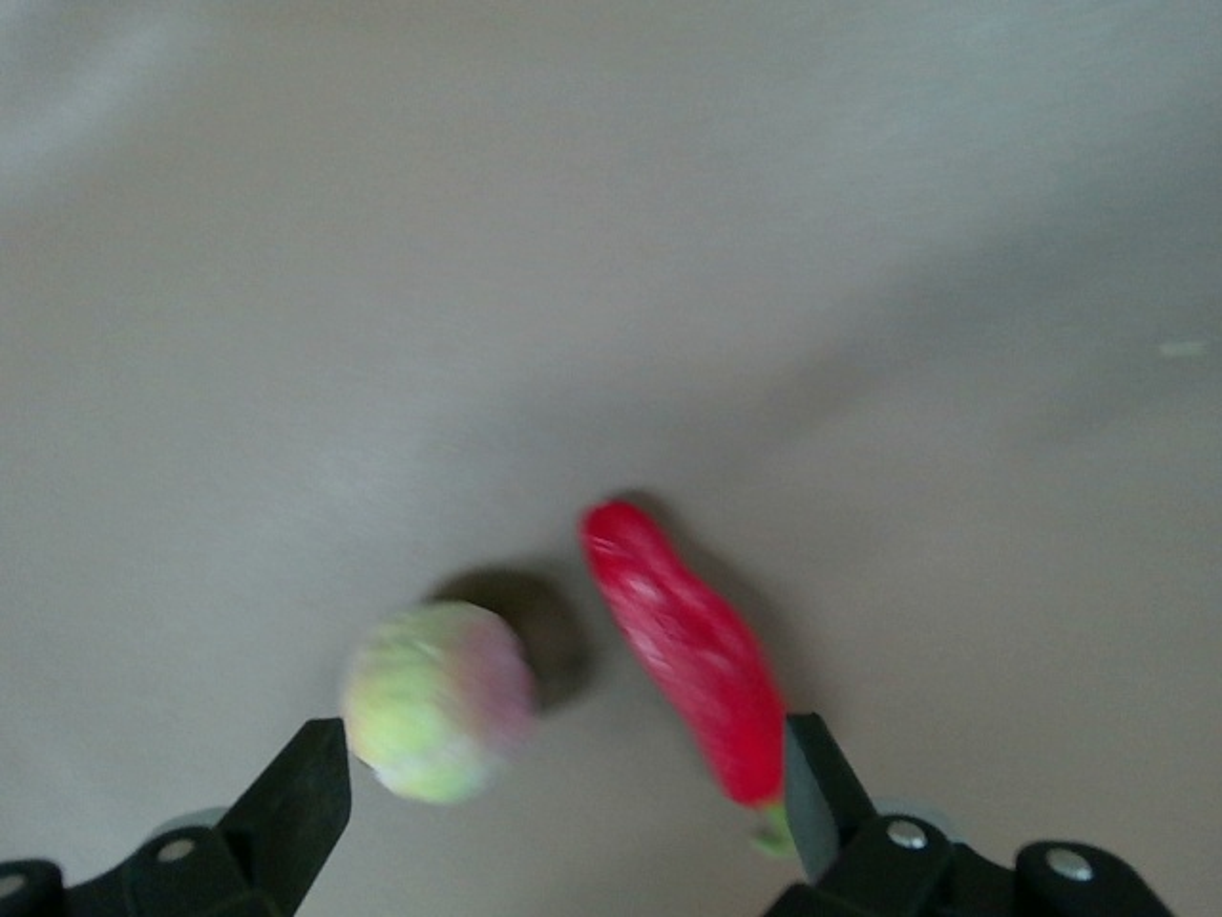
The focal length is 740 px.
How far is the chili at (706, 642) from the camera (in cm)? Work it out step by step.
Real size ≈ 4.2 cm
Opposite edges: (653, 677), (741, 620)
Size in the image = √((741 - 653)² + (677 - 620)²) = 105 px
Distance from the camera = focal length · real size / size in the image = 740 · 4.2 / 105 = 29.6 cm
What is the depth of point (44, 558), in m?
0.386
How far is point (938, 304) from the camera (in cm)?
26.2
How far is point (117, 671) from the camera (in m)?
0.394
